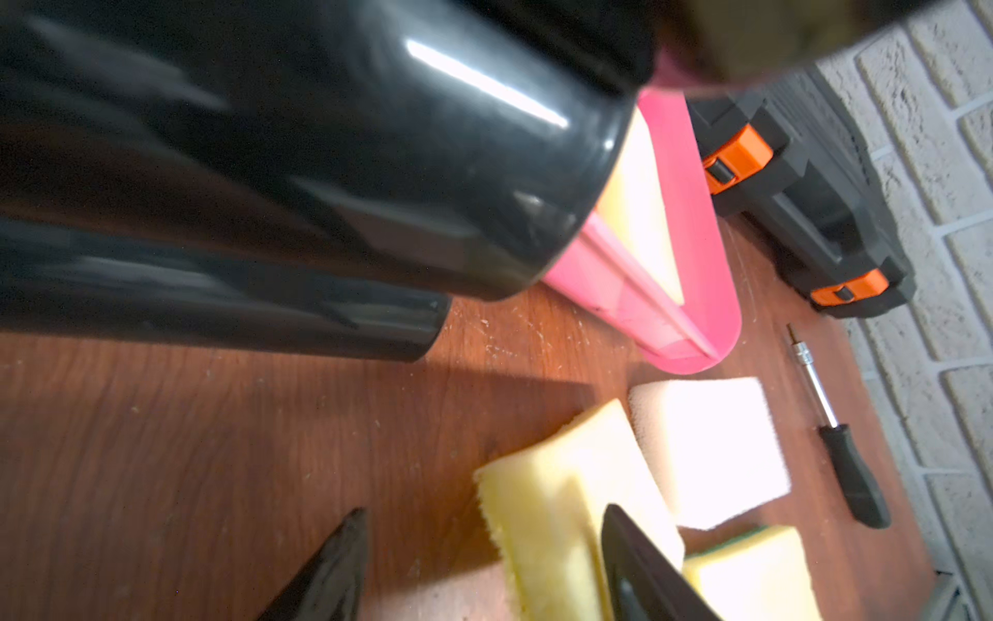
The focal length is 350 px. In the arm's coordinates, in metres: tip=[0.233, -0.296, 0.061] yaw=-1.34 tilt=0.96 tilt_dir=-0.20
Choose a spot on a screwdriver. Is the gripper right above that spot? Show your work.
Screwdriver: pixel (837, 440)
Spot straight below the gripper: (426, 502)
Error right in the picture ~ 0.390 m
Error up in the picture ~ 0.029 m
Picture right, in the arm's axes = (cos(yaw), sin(yaw)) = (cos(-1.34), sin(-1.34)) = (0.229, -0.973)
Picture up, in the arm's axes = (-sin(yaw), cos(yaw)) = (0.973, 0.229)
Move = error right * picture right + error up * picture up = 0.390 * (0.229, -0.973) + 0.029 * (0.973, 0.229) = (0.118, -0.373) m
New position = tip + move = (0.233, -0.296) + (0.118, -0.373) = (0.351, -0.669) m
Distance to move = sqrt(0.118**2 + (-0.373)**2) = 0.391 m
Lined up (within 0.02 m)? 0.391 >= 0.02, so no
